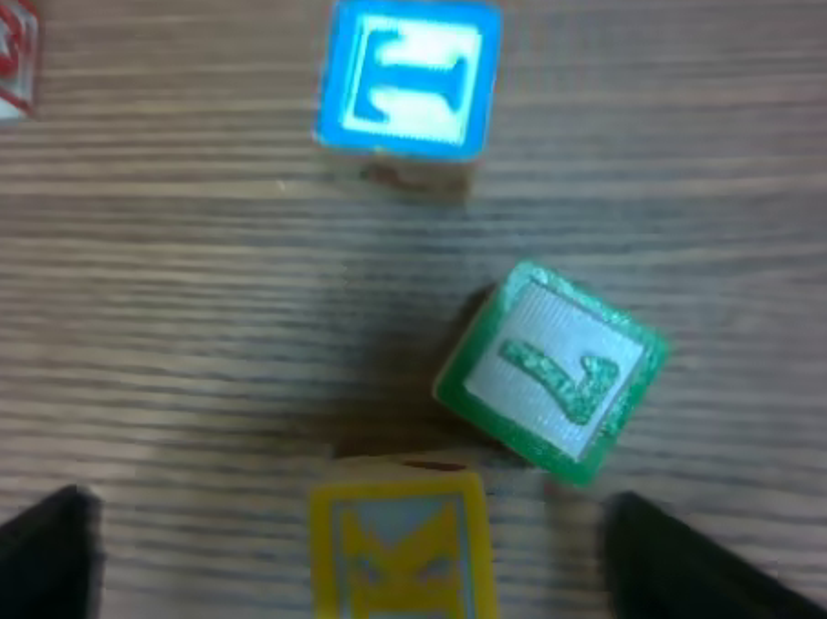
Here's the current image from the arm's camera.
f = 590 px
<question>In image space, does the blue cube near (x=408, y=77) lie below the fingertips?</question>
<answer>No.</answer>
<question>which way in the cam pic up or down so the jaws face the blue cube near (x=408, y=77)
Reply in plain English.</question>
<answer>Nudge it up.</answer>
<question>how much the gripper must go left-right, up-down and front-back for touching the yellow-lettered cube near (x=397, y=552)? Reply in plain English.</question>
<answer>About 6 millimeters to the right, 7 millimeters down and 0 millimeters forward.</answer>
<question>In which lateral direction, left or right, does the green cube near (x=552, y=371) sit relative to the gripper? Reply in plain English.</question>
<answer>Looks like right.</answer>
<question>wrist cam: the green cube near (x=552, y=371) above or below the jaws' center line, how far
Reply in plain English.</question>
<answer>20 millimeters up in the wrist view.</answer>
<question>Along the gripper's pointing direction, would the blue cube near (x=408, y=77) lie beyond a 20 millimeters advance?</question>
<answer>Yes</answer>
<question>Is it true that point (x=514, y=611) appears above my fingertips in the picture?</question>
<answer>No.</answer>
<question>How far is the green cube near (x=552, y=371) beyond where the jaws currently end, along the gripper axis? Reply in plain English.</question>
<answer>13 millimeters from the fingertips.</answer>
